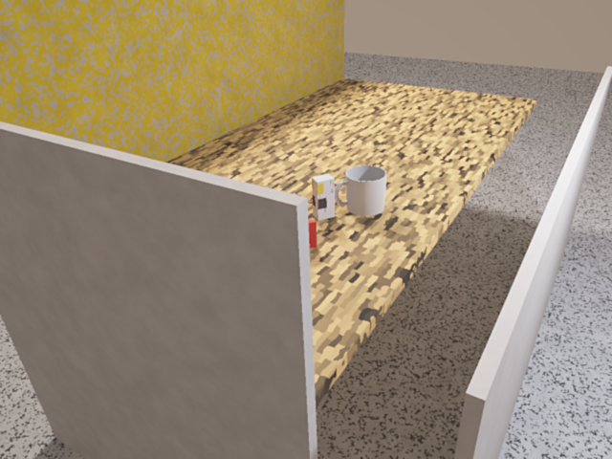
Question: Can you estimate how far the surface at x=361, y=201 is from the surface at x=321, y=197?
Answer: 92 mm.

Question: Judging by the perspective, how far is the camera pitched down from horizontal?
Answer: 30°.

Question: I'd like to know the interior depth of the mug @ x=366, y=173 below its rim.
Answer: 78 mm.

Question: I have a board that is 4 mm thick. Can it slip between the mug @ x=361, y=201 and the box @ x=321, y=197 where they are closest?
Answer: Yes.

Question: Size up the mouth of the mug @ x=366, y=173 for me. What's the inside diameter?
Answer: 89 mm.

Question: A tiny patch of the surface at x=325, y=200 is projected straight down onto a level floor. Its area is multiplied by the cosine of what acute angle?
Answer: 90°.

